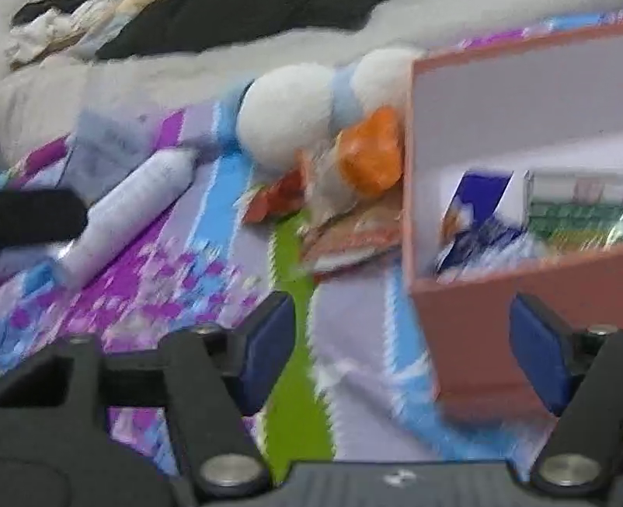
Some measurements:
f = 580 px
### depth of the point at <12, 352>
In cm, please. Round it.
about 52 cm

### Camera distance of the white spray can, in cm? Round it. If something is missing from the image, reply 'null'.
about 62 cm

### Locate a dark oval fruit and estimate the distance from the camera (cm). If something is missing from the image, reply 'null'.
null

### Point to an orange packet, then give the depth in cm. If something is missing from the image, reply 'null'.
<370, 151>, 51 cm

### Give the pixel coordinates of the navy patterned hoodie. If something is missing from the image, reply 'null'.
null

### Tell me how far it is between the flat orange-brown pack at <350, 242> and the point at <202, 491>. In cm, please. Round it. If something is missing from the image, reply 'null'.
about 42 cm

